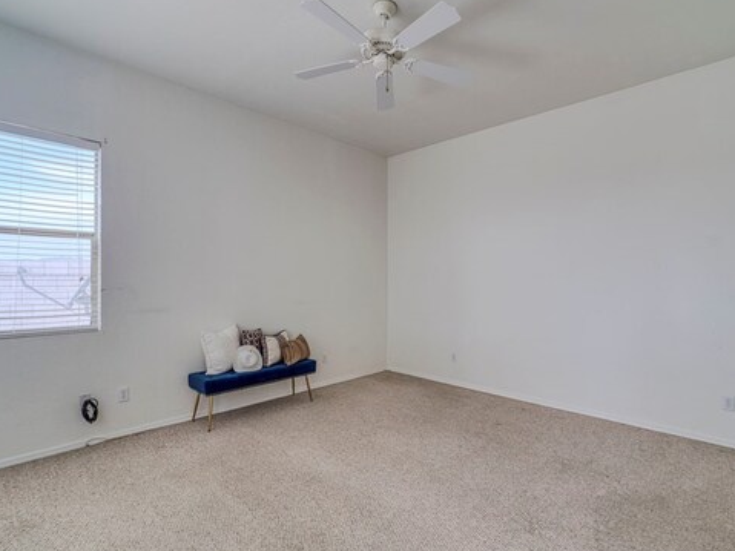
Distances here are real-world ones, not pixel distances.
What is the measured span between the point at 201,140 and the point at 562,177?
3.48 m

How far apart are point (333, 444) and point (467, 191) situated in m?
3.19

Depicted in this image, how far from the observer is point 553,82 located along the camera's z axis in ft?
11.1

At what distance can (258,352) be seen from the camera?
3.80 meters

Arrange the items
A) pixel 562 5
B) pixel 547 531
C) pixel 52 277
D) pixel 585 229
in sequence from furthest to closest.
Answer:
pixel 585 229 → pixel 52 277 → pixel 562 5 → pixel 547 531

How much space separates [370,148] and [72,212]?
3.32m

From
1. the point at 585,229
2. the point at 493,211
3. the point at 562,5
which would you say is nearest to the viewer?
the point at 562,5

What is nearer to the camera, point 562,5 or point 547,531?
point 547,531

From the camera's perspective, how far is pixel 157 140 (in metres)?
3.54

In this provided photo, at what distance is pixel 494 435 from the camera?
3263 mm

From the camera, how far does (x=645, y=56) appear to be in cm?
296

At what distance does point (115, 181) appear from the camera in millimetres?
3309

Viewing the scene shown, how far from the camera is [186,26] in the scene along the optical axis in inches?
110

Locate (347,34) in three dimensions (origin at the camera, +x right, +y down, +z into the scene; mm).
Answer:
(-106, -1350, 2277)

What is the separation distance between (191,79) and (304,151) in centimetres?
137

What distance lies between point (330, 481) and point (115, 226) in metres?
2.56

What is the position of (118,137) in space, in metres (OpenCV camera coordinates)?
(-1.99, -1.11, 3.34)

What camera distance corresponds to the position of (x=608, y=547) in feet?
6.14

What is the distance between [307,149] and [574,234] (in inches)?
118

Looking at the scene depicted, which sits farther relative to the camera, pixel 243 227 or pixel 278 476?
pixel 243 227

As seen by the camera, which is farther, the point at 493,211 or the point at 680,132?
the point at 493,211

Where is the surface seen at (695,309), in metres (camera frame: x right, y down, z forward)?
(2.66, 0.28, 3.11)

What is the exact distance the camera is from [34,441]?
2915 millimetres
